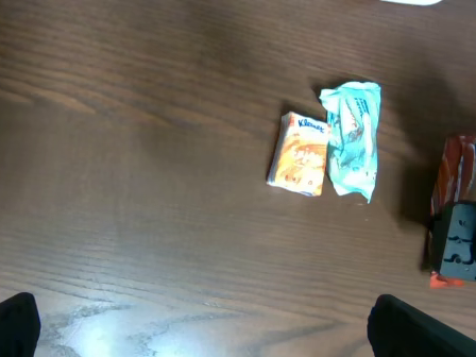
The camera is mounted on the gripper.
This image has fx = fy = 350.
How far left or right, up or down, and forward or back must the fingertips move to reach the green packet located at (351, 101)?
right by 5.7 in; up by 0.1 in; forward by 10.7 in
